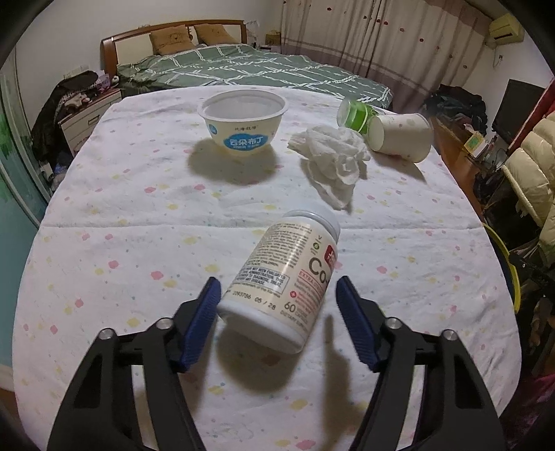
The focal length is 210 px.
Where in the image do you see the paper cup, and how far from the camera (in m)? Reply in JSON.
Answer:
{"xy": [398, 135], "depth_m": 0.227}

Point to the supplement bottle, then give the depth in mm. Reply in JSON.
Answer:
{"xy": [283, 277], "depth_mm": 92}

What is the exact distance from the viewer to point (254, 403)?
0.290 ft

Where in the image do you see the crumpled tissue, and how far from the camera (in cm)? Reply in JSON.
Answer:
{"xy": [334, 162], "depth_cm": 19.0}

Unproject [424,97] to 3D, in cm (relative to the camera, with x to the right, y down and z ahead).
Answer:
(192.7, -169.5, 184.9)

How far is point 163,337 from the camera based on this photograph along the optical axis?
6.3 cm

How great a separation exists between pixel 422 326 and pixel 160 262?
0.666ft

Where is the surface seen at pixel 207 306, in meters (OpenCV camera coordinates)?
(-0.031, 0.036, 0.091)

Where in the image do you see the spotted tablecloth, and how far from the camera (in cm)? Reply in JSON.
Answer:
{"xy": [103, 243], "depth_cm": 13.2}

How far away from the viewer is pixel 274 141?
24.0 centimetres

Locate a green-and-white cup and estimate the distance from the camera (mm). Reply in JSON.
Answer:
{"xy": [353, 113], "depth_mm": 271}

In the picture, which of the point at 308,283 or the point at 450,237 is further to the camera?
the point at 450,237

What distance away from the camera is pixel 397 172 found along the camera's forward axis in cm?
24.6

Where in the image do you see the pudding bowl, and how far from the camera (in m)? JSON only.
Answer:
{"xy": [242, 119], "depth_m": 0.169}

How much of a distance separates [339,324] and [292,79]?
1367 mm

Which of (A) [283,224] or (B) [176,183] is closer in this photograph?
(A) [283,224]

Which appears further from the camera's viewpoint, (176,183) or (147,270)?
(176,183)

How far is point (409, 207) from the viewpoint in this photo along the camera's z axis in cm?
20.7

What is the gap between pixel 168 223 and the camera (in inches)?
5.99

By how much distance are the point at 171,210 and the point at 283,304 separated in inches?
4.92

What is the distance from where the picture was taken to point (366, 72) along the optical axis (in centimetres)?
209.4

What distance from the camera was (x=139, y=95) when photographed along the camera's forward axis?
27.8 cm

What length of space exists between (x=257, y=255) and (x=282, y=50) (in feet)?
11.659
